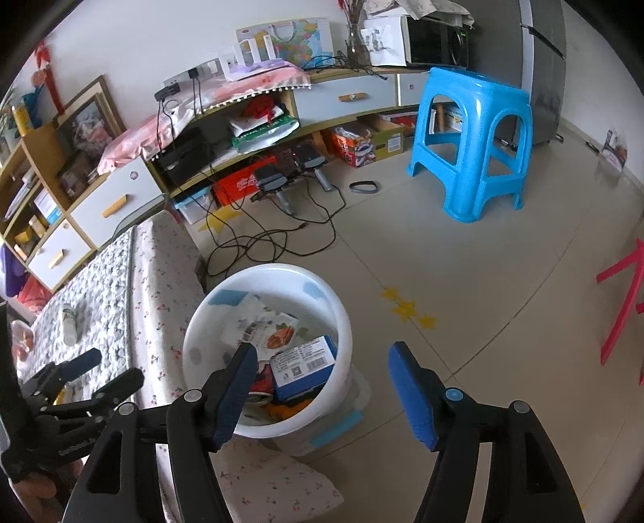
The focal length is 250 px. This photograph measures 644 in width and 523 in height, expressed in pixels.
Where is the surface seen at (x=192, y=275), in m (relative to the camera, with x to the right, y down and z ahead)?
(-0.273, -0.015, 0.468)

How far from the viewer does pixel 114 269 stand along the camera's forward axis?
34.3 centimetres

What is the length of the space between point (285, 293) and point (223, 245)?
1.896 feet

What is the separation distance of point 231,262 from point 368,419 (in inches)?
23.31

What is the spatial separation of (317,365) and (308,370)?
0.044 ft

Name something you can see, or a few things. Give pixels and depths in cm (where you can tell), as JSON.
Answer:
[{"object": "bottle", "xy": [68, 324]}, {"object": "blue plastic stool", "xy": [475, 145], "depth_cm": 51.5}, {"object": "low cabinet", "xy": [120, 200], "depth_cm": 60.5}]

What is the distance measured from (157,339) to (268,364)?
0.15 m

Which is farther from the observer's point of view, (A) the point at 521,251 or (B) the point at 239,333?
(A) the point at 521,251

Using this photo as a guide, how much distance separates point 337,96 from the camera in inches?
29.49

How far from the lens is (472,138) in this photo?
512mm

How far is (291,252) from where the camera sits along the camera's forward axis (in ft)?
2.37

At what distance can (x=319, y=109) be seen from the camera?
76.7 centimetres

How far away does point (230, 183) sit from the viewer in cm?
86.8

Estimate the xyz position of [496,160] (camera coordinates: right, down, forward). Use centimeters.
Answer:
(81.1, -57.6, 84.8)

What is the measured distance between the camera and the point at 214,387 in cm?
7.8

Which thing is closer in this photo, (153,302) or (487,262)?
(153,302)

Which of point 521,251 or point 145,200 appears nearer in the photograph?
point 521,251

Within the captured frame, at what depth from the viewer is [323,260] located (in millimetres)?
686
